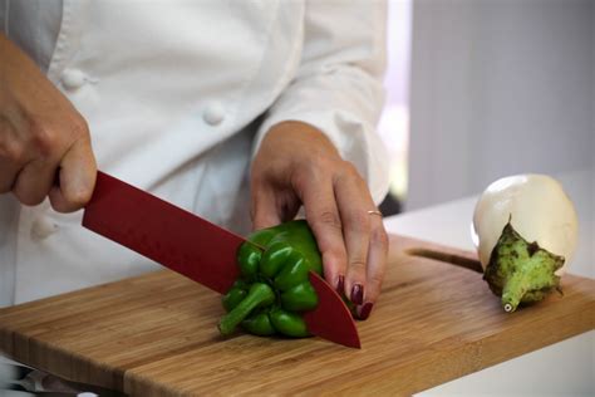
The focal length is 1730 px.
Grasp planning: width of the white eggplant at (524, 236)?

7.5 centimetres.

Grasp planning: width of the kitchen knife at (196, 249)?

4.0 centimetres.

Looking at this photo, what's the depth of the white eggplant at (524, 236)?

122.8 centimetres.

